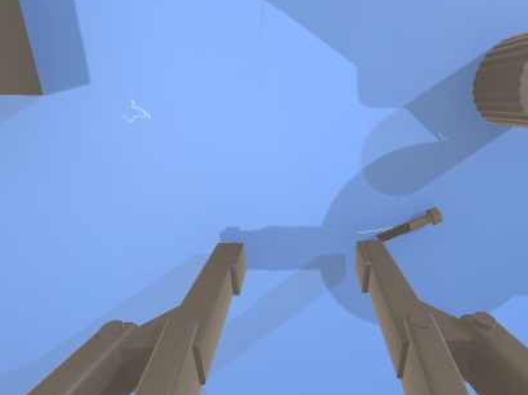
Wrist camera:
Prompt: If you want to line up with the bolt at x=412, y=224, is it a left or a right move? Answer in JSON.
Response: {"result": "right"}

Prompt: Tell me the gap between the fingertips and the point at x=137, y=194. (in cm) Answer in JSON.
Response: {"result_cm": 6.4}

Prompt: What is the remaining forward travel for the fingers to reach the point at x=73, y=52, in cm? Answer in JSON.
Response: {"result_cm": 0.9}

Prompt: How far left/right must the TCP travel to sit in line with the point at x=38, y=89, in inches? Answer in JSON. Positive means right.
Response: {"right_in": -3.2}

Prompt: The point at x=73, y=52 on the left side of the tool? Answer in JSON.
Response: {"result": true}

